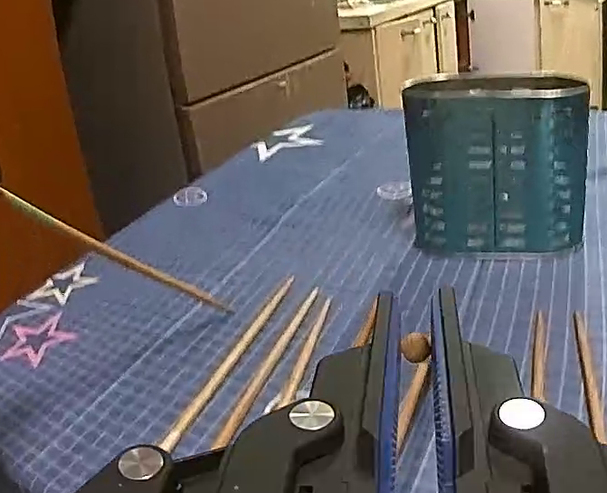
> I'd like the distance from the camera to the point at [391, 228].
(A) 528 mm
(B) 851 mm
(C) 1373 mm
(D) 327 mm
(A)
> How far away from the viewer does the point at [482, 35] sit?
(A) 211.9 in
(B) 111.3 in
(B)
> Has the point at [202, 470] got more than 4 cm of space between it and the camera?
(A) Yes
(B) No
(A)
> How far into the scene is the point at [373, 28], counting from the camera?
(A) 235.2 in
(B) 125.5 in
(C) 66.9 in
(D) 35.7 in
(C)
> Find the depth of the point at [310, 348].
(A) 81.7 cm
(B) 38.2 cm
(B)
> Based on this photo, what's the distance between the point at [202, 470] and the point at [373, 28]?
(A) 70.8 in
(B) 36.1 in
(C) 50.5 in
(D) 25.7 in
(A)
